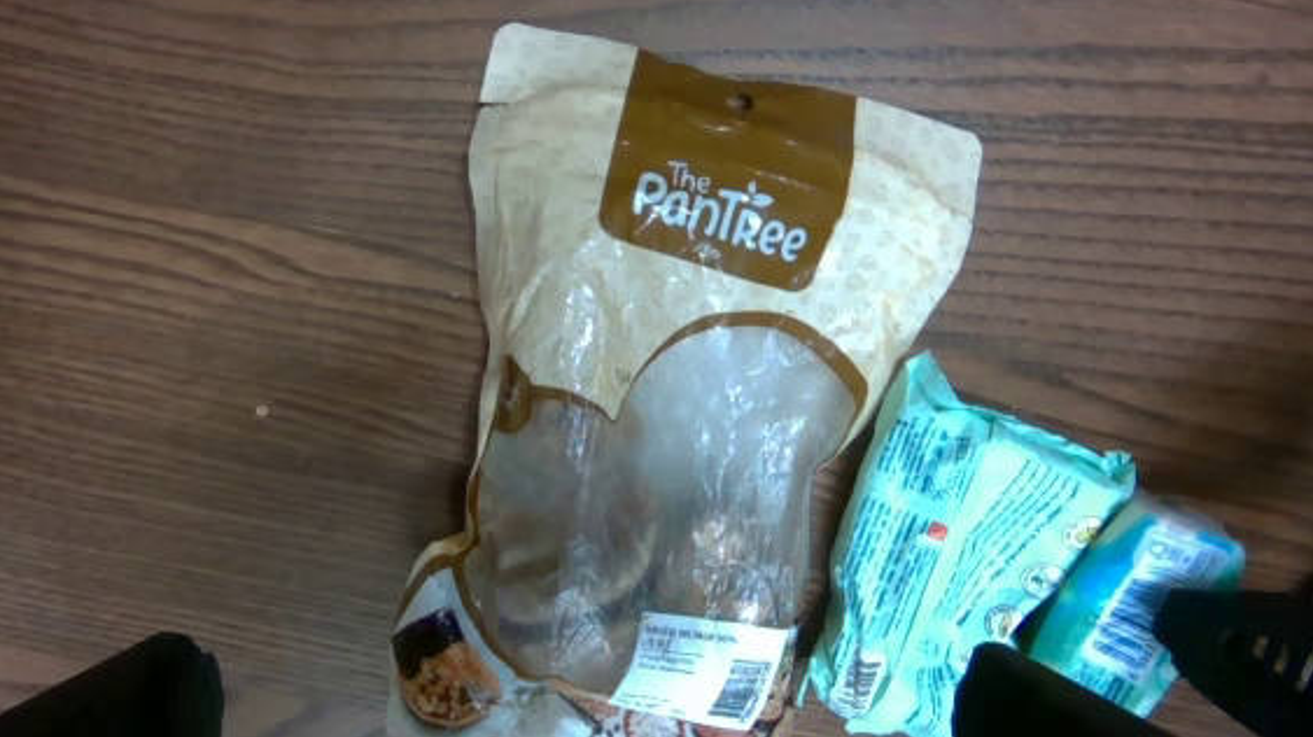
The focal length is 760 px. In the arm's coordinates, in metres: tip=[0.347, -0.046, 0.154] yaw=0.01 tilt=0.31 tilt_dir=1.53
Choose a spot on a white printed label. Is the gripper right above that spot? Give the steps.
White printed label: pixel (714, 668)
Where the gripper would land: (566, 469)
Gap right in the image ~ 0.045 m
Gap up in the image ~ -0.062 m
Image right, in the arm's axes = (cos(yaw), sin(yaw)) = (cos(0.01), sin(0.01)) = (1.000, 0.010)
Image up, in the arm's axes = (-sin(yaw), cos(yaw)) = (-0.010, 1.000)
Move = gap right * image right + gap up * image up = 0.045 * (1.000, 0.010) + (-0.062) * (-0.010, 1.000) = (0.046, -0.062) m
New position = tip + move = (0.347, -0.046) + (0.046, -0.062) = (0.393, -0.108) m
Length of the move = sqrt(0.046**2 + (-0.062)**2) = 0.077 m
Lined up (within 0.02 m)? 0.077 >= 0.02, so no
